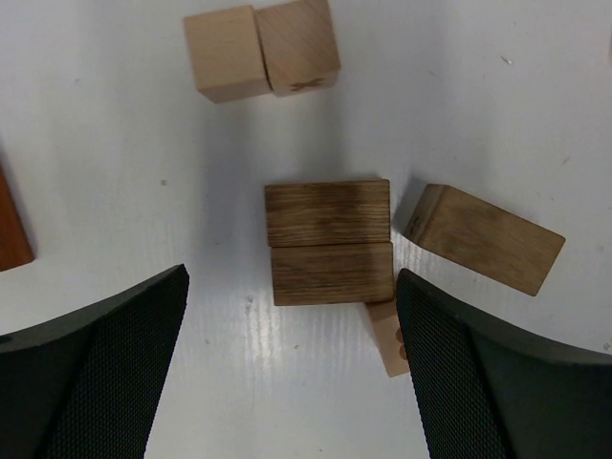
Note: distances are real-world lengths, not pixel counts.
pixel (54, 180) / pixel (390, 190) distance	17cm
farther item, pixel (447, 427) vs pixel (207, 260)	Pixel (207, 260)
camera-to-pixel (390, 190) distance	19cm
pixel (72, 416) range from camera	8cm
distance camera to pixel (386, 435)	21cm
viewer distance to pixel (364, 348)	20cm
